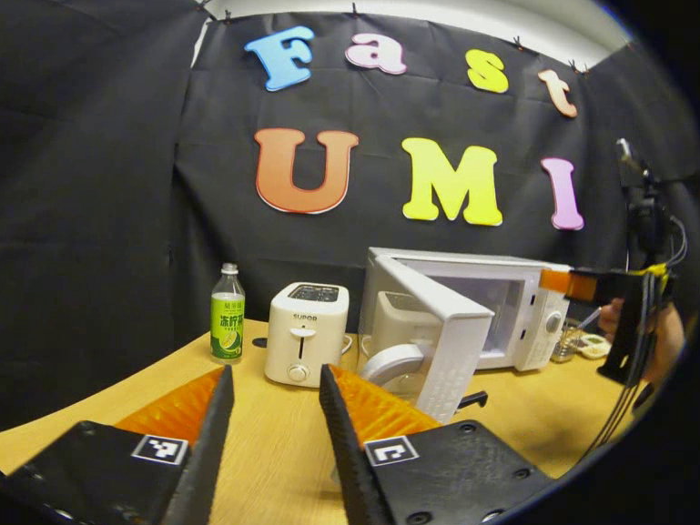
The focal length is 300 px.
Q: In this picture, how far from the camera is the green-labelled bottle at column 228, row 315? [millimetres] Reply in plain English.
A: Relative to the camera, the green-labelled bottle at column 228, row 315 sits at a depth of 443 millimeters.
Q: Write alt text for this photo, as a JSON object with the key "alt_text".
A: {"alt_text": "Gripper view of a table with a bottle, a white toaster and an open microwave, in front of a black backdrop with colourful letters."}
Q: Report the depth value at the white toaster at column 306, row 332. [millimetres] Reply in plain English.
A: The white toaster at column 306, row 332 is at a depth of 403 millimeters.
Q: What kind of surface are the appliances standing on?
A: They are standing on a light wood-coloured table.
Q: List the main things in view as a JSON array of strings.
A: ["bottle", "toaster", "microwave", "table", "colourful letters", "black backdrop", "gripper jaws"]
